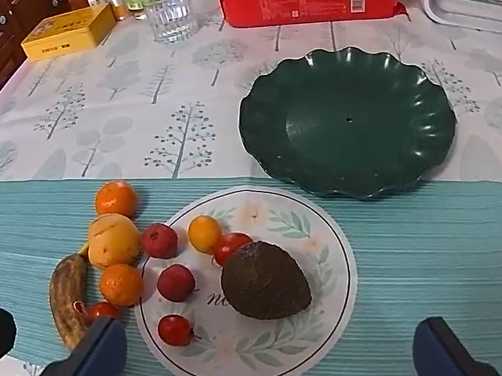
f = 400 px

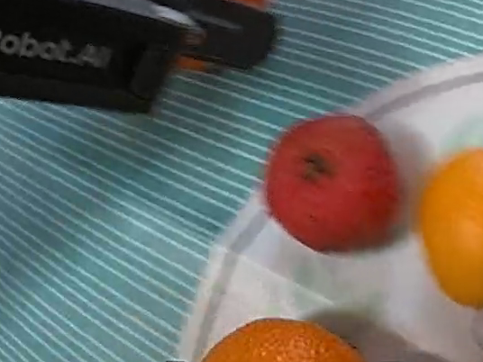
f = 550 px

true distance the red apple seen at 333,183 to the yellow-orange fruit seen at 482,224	34 mm.
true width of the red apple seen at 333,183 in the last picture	32 mm.
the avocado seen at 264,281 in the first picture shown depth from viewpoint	300 mm.
